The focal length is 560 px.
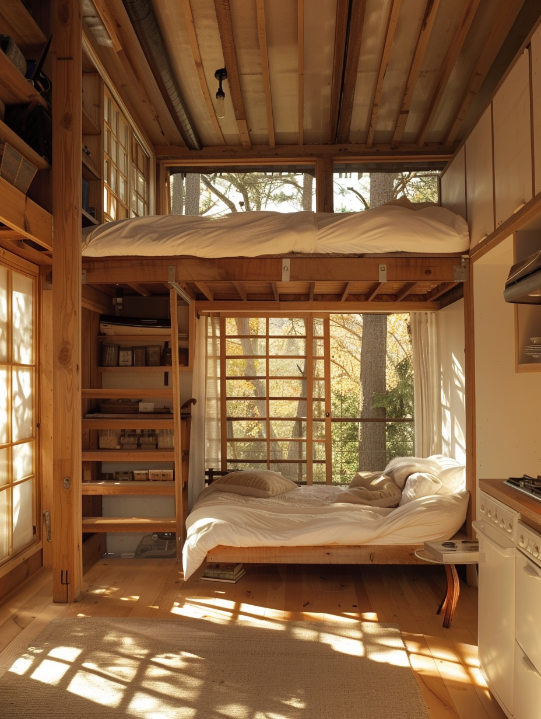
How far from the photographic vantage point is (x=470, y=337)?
387cm

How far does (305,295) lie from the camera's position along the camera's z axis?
533 cm

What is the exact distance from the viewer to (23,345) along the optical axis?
13.2ft

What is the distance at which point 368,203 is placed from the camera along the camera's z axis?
25.2ft

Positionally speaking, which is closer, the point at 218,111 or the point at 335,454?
the point at 218,111

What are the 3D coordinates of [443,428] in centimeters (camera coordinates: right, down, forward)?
(157, 62, 510)

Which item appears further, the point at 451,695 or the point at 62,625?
the point at 62,625

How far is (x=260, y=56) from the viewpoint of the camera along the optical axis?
4117 millimetres

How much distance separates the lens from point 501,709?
2.36 meters

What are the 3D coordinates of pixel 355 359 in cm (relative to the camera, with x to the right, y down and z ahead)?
(149, 1, 981)

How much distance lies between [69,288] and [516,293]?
101 inches

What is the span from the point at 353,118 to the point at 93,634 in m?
4.42

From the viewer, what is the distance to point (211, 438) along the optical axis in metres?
5.54

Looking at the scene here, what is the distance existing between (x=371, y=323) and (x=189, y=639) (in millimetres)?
5854

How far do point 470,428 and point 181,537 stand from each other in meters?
2.29

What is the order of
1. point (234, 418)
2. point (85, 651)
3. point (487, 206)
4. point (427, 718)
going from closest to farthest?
point (427, 718)
point (85, 651)
point (487, 206)
point (234, 418)

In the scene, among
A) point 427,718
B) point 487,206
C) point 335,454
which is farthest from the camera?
point 335,454

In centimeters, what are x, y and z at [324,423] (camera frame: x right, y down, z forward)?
(56, 66, 581)

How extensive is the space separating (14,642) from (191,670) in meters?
1.02

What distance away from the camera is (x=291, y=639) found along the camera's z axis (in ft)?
9.98

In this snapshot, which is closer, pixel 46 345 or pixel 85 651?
pixel 85 651

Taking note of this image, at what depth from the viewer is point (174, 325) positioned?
4227 mm

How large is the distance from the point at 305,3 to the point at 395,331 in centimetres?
667
